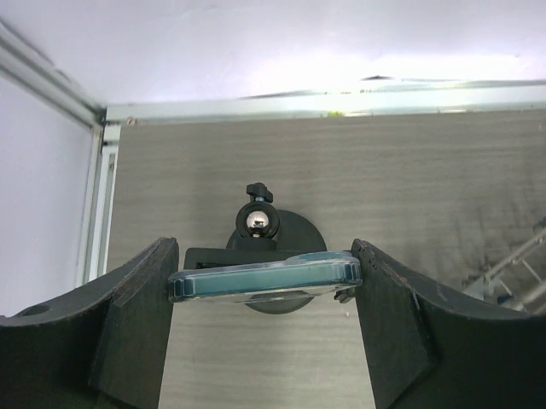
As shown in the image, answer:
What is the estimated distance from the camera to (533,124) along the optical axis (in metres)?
0.37

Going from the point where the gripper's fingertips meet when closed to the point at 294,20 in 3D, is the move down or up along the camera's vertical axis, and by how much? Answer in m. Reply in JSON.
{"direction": "up", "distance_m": 0.196}

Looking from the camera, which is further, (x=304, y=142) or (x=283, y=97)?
(x=283, y=97)

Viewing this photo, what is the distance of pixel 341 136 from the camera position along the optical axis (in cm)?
39.5

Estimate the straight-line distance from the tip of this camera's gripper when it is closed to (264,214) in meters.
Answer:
0.04

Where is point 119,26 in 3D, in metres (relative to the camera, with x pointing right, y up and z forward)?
(-0.153, 0.178, 0.329)

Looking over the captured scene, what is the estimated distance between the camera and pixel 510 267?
342 mm

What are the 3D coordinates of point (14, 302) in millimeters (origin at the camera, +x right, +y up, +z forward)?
(-277, -103, 353)

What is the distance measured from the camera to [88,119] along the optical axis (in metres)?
0.45

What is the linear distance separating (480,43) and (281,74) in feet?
0.70

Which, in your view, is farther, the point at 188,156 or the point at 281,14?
the point at 188,156

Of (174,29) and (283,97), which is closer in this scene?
(174,29)

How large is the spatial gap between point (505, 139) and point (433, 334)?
1.281 feet

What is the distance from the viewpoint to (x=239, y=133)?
41.0cm

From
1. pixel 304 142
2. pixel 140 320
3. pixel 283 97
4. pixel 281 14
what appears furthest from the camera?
pixel 283 97

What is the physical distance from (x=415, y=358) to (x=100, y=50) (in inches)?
16.40

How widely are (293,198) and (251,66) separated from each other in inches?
6.38

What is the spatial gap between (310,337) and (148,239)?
21.7 cm

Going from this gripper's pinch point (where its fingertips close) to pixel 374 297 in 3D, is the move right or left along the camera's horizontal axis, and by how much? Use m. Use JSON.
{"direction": "right", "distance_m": 0.038}

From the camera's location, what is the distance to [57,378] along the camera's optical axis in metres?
0.06

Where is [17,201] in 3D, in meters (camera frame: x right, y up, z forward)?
(-0.276, 0.005, 0.356)

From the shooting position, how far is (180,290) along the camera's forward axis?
0.399 ft

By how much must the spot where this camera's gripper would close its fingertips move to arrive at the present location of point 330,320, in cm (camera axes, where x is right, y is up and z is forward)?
(6.4, -10.4, 20.7)

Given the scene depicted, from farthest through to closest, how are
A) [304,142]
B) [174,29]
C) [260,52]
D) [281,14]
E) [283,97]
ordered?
1. [283,97]
2. [304,142]
3. [260,52]
4. [174,29]
5. [281,14]

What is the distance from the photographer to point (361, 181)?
0.38 m

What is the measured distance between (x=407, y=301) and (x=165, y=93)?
43.2 cm

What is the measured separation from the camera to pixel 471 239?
14.06 inches
